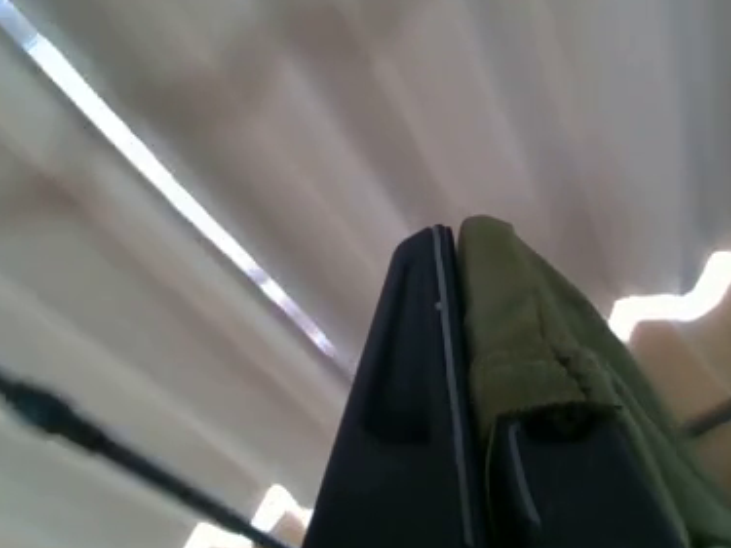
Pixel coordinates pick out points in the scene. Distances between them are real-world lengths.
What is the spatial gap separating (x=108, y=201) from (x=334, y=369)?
41.6 centimetres

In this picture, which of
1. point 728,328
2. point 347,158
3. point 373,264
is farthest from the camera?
point 728,328

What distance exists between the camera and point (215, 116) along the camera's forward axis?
69.2cm

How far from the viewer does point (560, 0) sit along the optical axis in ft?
2.247

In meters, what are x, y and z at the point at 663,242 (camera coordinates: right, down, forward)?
(0.472, -0.050, 0.987)

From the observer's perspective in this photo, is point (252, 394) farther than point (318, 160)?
Yes

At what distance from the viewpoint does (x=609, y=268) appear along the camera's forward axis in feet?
3.343

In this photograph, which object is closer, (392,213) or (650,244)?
(392,213)

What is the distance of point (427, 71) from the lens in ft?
2.302

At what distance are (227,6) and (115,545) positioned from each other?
102.2cm

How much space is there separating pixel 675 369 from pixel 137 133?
3.033ft

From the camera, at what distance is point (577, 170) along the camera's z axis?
85.2cm

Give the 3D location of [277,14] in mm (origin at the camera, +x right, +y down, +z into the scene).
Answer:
(-83, -247, 617)

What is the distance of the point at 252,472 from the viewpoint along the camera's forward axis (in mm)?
1115

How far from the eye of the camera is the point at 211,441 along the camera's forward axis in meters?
1.032

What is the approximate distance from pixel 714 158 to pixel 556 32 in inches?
13.86

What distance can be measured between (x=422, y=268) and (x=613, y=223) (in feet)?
3.040

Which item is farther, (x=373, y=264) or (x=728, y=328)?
(x=728, y=328)

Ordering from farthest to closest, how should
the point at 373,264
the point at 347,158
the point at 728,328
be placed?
1. the point at 728,328
2. the point at 373,264
3. the point at 347,158

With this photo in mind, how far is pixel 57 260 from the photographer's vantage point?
29.88 inches

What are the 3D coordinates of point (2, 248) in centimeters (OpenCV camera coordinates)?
(-39.1, -2.7, 71.5)

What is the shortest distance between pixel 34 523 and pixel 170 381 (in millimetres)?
428

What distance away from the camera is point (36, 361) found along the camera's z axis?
864 millimetres
